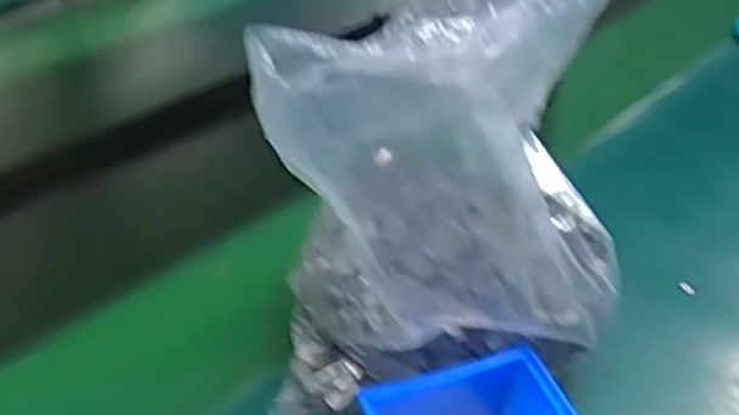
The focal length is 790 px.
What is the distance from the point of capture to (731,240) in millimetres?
661

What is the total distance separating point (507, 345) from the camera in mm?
452

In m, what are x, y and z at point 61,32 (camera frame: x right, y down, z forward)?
(-0.395, -0.224, 1.033)

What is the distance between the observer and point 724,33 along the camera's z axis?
0.96m

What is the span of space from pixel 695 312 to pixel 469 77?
0.29 meters

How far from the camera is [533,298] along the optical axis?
1.466 feet

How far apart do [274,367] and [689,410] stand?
0.900ft

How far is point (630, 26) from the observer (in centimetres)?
105.8

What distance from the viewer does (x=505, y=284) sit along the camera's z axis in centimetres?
45.0

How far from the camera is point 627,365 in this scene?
54.0 cm

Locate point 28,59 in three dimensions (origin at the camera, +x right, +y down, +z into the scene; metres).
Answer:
(-0.442, -0.192, 1.044)

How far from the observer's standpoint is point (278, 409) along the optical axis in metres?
0.48

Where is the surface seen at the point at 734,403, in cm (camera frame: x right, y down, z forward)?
(24.5, 13.1, 52.5)

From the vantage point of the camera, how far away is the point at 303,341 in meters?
0.51
